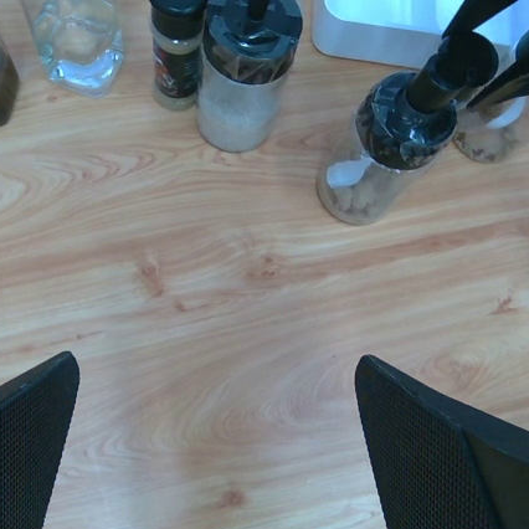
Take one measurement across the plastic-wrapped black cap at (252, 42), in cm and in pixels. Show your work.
True span ≈ 5.8 cm
Opposite edges: (204, 42), (297, 42)
Apparent span = 297 - 204 = 93 px
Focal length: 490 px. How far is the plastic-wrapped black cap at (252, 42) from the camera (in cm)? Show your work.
Depth = focal length * true span / apparent span = 490 * 5.8 / 93 = 30.6 cm
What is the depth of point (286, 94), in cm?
41.4
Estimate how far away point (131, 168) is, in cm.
38.6
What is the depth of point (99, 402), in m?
0.343
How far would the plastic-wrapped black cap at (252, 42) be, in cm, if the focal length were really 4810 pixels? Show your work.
Depth = focal length * true span / apparent span = 4810 * 5.8 / 93 = 300.0 cm
